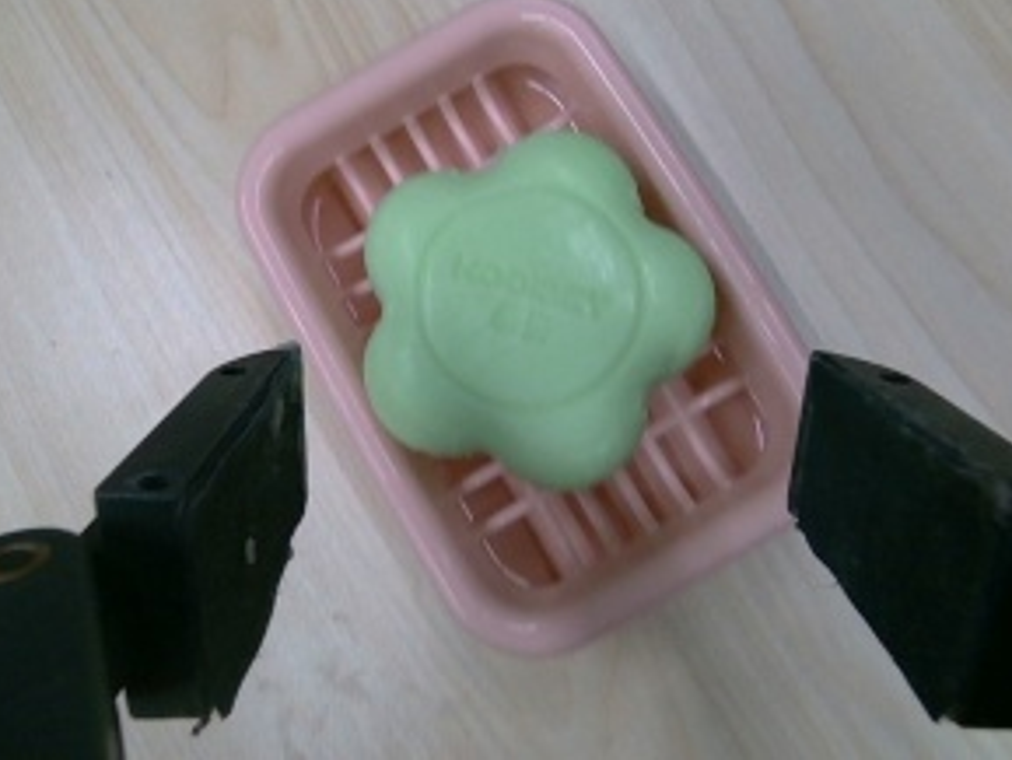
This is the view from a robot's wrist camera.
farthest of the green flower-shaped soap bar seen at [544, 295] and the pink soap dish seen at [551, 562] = The pink soap dish
